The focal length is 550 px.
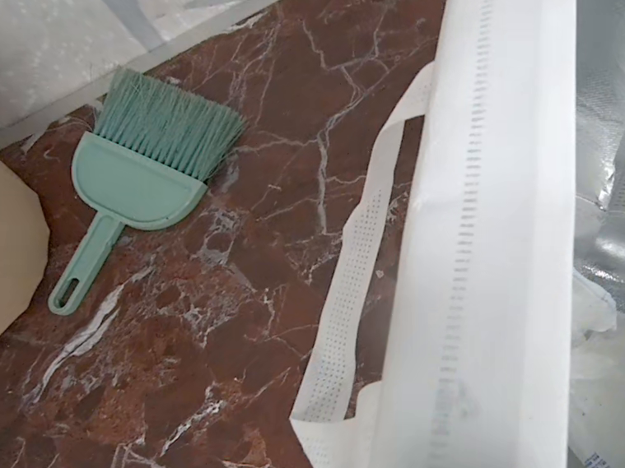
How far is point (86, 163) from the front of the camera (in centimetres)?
52.3

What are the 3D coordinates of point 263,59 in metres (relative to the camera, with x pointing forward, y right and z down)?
(0.511, -0.036, -0.142)

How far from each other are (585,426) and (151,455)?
0.305 meters

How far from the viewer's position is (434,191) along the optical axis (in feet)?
0.433

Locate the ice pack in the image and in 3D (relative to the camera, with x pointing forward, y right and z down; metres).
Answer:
[622,373], at (0.296, 0.184, 0.079)

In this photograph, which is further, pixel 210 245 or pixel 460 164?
pixel 210 245

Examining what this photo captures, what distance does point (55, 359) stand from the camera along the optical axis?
1.592 feet

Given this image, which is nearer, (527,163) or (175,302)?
(527,163)

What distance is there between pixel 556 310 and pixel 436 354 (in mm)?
27

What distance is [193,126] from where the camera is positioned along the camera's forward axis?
49.8 cm

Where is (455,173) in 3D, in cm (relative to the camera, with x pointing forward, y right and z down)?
(13.1, 3.5, -1.4)

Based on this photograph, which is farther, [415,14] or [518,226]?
[415,14]

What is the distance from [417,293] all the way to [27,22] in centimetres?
50.0

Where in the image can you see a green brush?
(142, 164)

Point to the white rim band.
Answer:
(504, 177)

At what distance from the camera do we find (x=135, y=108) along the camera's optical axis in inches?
20.51

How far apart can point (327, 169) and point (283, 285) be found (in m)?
0.094

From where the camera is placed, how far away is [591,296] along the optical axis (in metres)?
0.329

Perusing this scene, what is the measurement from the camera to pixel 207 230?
18.77 inches

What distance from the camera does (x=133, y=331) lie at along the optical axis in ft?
1.543
